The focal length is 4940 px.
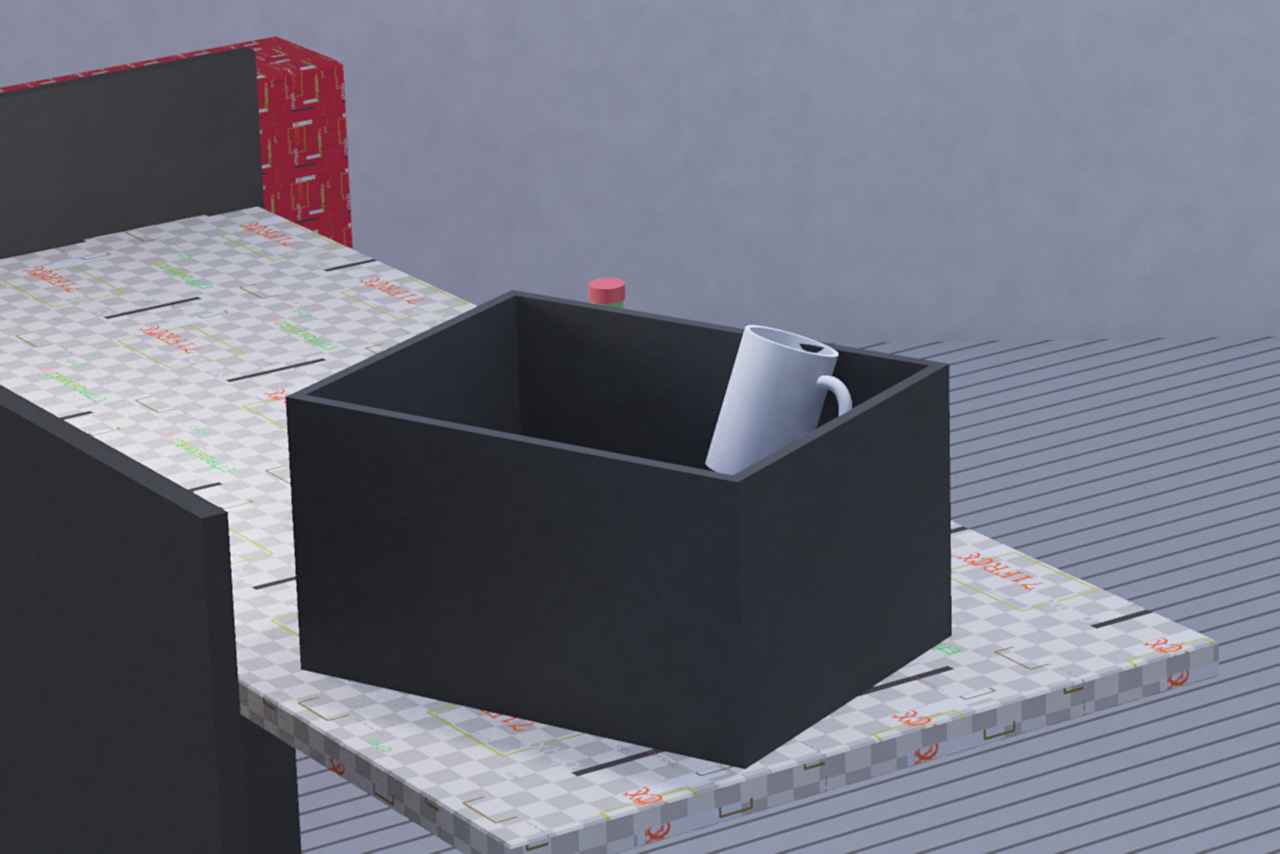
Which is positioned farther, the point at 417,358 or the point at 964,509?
the point at 964,509

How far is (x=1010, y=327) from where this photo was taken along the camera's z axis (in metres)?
7.298

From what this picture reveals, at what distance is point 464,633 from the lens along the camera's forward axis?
367.1 centimetres

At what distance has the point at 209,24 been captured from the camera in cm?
720.3

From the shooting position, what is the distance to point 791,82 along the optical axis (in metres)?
7.191

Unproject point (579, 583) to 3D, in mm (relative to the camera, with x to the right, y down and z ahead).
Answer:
(-44, 114, 3597)

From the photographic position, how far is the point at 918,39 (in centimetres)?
716.2

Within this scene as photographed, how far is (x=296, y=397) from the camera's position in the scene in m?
3.698

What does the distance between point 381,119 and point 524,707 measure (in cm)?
365.0

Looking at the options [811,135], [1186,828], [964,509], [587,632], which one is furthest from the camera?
[811,135]

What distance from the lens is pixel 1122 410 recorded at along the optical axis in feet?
22.929

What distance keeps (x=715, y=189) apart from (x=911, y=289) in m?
0.326

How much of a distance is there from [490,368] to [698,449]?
0.181 m

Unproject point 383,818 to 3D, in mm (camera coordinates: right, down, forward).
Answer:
(-296, 452, 5703)

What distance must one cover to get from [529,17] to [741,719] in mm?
3722

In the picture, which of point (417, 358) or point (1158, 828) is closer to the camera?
point (417, 358)

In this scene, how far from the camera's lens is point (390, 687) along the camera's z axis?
146.73 inches

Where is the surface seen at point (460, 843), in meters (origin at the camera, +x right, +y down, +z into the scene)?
(-0.127, 0.295, 3.507)

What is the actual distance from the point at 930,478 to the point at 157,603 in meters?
0.692

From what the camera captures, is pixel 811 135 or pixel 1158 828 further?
pixel 811 135

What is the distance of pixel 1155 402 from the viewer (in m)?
7.017

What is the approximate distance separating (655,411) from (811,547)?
0.323m

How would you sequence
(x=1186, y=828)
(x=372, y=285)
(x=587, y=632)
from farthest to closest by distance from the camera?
(x=1186, y=828) → (x=372, y=285) → (x=587, y=632)
